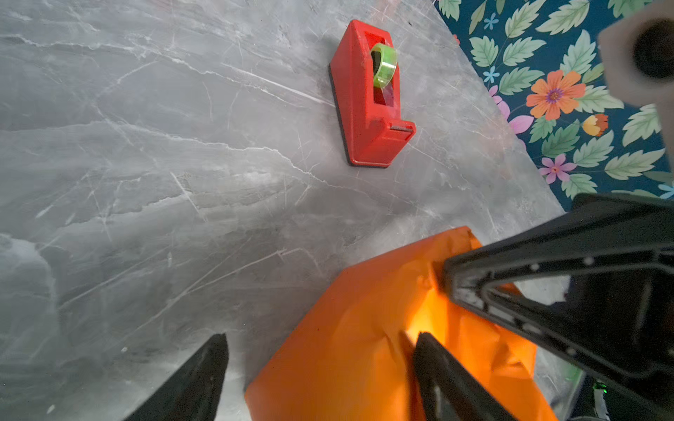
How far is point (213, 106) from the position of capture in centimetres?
24.5

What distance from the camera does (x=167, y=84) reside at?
233 mm

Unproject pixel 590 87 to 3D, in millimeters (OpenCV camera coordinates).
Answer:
(519, -226, 460)

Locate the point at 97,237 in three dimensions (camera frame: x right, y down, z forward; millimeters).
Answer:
(-168, 18, 173)

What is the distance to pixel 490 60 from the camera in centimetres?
54.9

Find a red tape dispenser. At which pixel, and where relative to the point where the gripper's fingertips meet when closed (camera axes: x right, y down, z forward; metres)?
[375, 102], offset (0.057, -0.166, 0.174)

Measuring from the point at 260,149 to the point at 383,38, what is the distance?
0.201m

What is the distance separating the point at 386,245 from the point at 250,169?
0.554 ft

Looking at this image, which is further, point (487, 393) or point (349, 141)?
point (349, 141)

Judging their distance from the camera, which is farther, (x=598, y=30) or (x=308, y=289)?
(x=598, y=30)

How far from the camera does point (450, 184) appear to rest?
1.176 ft

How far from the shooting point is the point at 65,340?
14.9cm

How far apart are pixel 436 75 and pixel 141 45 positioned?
0.464 m

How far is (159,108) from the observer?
22.2cm

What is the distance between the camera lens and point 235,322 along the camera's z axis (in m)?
0.189

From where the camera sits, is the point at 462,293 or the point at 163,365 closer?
the point at 462,293

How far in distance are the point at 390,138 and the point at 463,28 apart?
517mm

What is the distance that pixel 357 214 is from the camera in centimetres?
27.0
